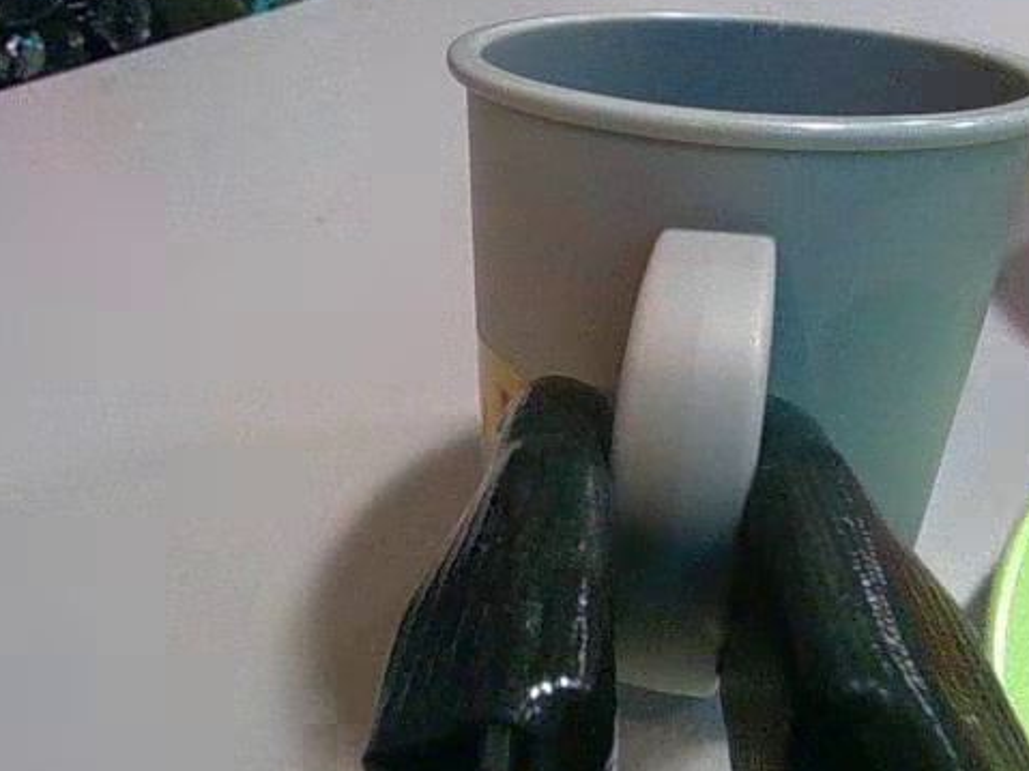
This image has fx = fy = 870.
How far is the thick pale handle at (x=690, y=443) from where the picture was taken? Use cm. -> 7.1 centimeters.
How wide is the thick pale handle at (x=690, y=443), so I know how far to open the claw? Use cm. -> I'd say 1.2 centimeters.
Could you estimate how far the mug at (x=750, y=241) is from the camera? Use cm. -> It's roughly 9.0 centimeters from the lens.
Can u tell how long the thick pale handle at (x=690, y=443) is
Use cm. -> 4.6 centimeters, roughly.
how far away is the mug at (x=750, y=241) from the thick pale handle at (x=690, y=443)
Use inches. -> Somewhere around 1.1 inches.
